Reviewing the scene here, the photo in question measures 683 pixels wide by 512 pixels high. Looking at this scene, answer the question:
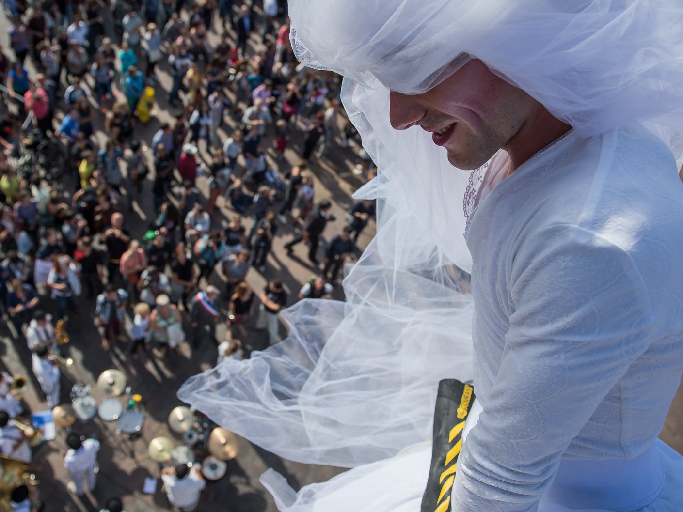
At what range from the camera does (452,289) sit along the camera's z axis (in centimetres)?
331

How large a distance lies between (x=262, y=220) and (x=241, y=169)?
254 cm

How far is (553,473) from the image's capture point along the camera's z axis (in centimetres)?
182

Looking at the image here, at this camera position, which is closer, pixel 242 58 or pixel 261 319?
pixel 261 319

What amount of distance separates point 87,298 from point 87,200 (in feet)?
5.57

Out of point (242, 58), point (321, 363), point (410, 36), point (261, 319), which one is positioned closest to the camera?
point (410, 36)

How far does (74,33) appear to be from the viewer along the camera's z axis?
1403cm

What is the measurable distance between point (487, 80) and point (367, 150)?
93 centimetres

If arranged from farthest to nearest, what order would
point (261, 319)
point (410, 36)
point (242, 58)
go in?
1. point (242, 58)
2. point (261, 319)
3. point (410, 36)

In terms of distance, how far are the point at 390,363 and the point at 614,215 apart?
1669mm

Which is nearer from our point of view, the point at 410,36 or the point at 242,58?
the point at 410,36

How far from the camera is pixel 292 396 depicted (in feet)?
10.4

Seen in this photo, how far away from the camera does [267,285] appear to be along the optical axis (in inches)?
446

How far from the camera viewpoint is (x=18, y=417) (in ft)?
28.5

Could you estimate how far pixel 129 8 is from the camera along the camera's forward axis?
1541cm

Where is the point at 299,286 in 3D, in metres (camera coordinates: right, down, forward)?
(-0.83, 0.59, 12.27)

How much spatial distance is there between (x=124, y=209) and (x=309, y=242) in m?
3.76

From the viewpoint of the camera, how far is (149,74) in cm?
1515

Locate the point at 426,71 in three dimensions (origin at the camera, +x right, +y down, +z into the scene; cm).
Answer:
(23, -49, 168)

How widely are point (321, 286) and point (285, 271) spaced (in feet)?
7.46

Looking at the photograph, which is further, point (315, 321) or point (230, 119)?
point (230, 119)

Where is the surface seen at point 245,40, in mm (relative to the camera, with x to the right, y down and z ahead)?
(-2748, -6132, 17490)

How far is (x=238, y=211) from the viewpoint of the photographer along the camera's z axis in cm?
1270
